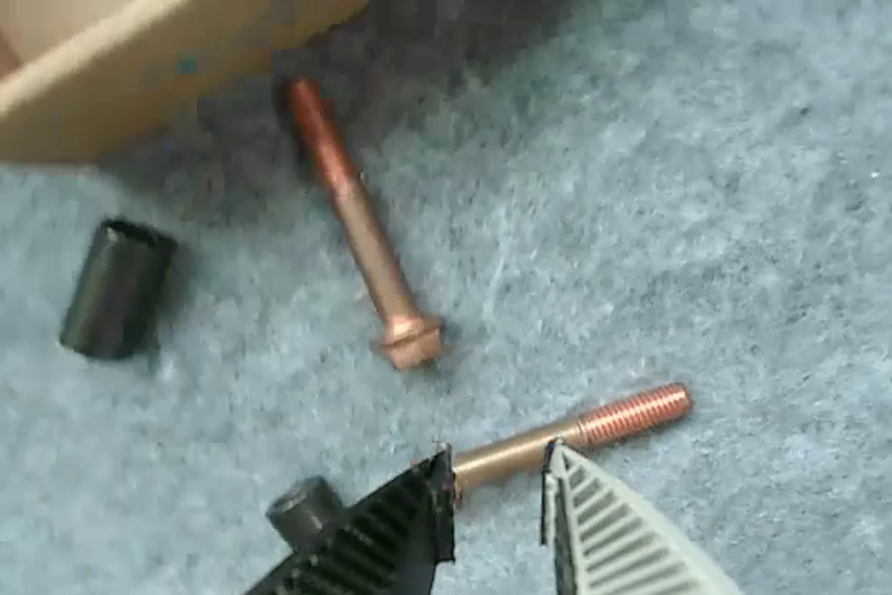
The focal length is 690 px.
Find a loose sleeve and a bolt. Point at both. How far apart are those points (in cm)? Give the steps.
Loose sleeve: at (116, 288), depth ~ 16.9 cm
Bolt: at (600, 420), depth ~ 18.1 cm
Gap across the image ~ 12.4 cm
Depth gap = 18.1 - 16.9 = 1.2 cm
Straight-line distance = sqrt(gap across the image**2 + depth gap**2) = sqrt(12.4**2 + 1.2**2) = 12.5 cm
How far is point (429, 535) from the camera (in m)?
0.119
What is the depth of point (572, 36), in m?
0.164
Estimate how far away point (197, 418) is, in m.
0.192
